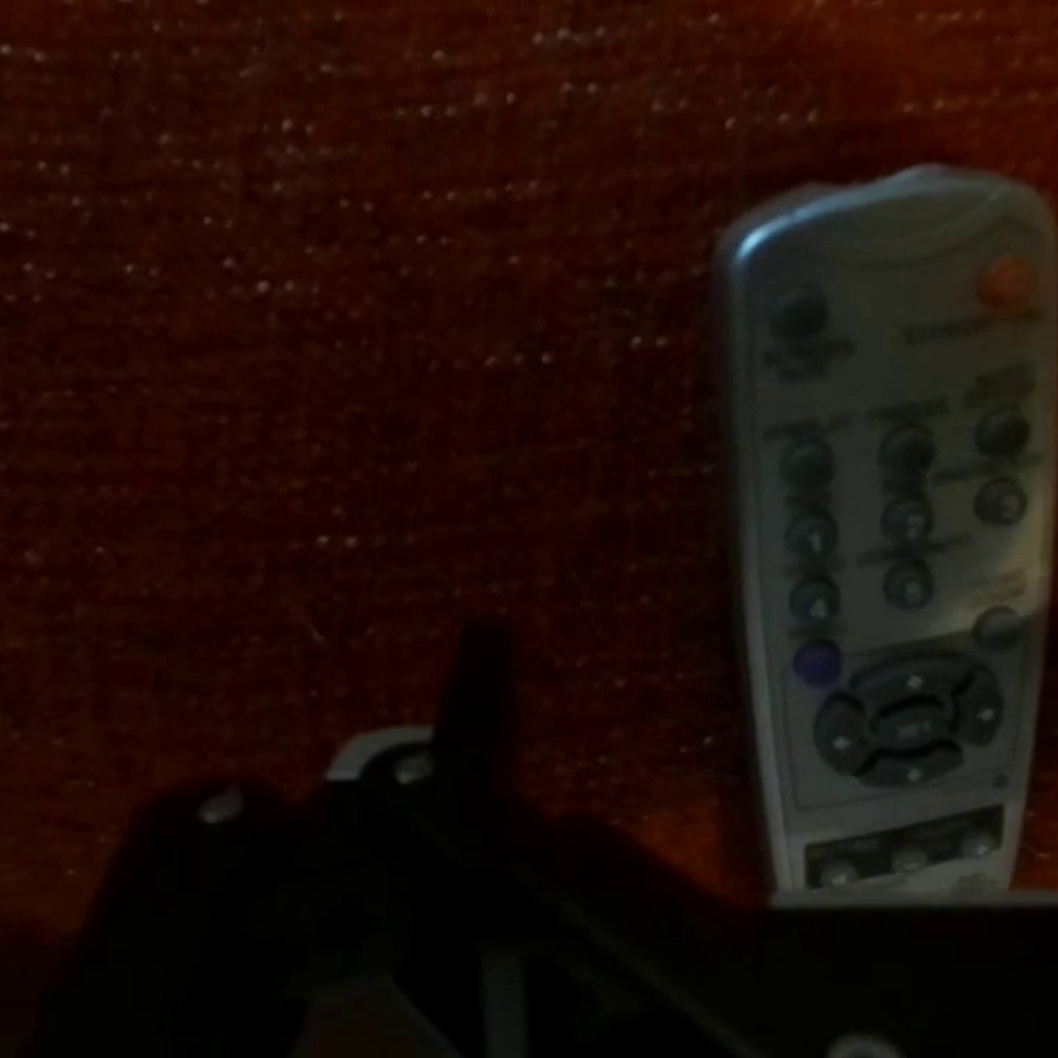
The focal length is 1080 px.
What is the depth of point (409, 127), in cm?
16.9
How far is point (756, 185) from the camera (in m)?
0.163
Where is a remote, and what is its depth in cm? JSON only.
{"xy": [885, 276], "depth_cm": 14.0}
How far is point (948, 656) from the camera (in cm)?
16.3
